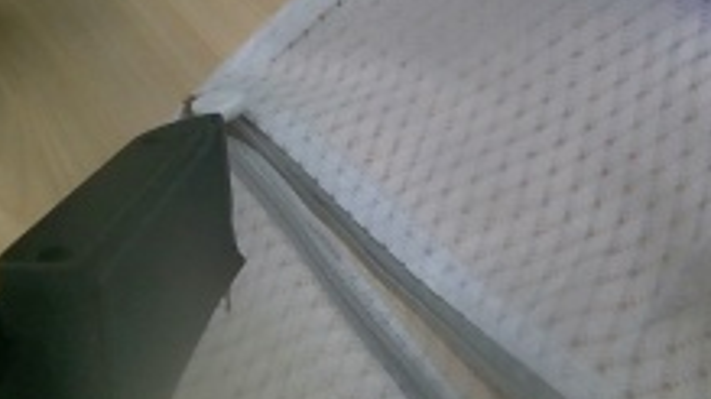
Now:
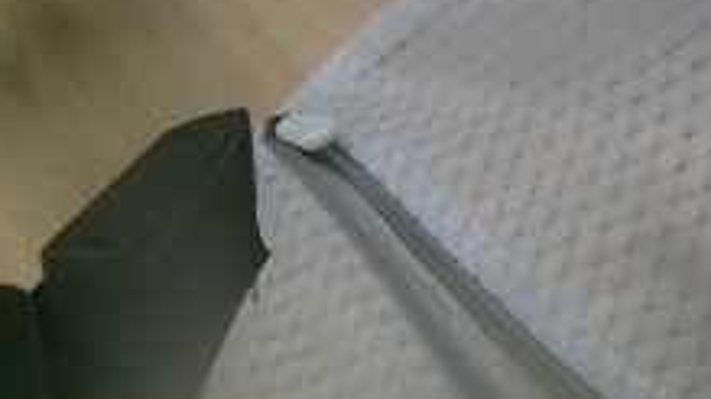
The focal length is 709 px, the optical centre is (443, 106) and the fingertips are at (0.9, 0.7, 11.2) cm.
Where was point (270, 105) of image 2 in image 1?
[188, 88]
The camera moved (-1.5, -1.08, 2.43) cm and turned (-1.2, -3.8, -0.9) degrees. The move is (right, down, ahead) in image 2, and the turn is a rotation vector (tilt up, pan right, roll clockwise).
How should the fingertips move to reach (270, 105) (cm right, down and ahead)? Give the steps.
Same point in image 1: (188, 88)
Lens distortion: small
Corrected for the turn = (188, 88) rotated by (1.2, 3.8, 0.9) degrees = (240, 70)
Disparity in y = 70 - 105 = -35 px
Pixels from centre = 70 - 106 = -36 px
Depth = (focal length · move down - pixels from centre · move ahead) / disparity = (709 · (-1.08) - (-36) · 2.43) / (-35) = (-765.72 - (-87.48)) / (-35) = -678.24 / (-35) = 19.4 cm
Right of the camera = (x - centre x) · depth / focal length = (270 - 443) · 19.4 / 709 = -4.7 cm
Down from the camera = (y - centre y) · depth / focal length = (105 - 106) · 19.4 / 709 = 0.0 cm
Offset = (right, down, depth) - fingertips = (-4.7, 0.0, 19.4) - (0.9, 0.7, 11.2) = (-5.6, -0.7, 8.2) cm
Is that point where the fingertips would close? no
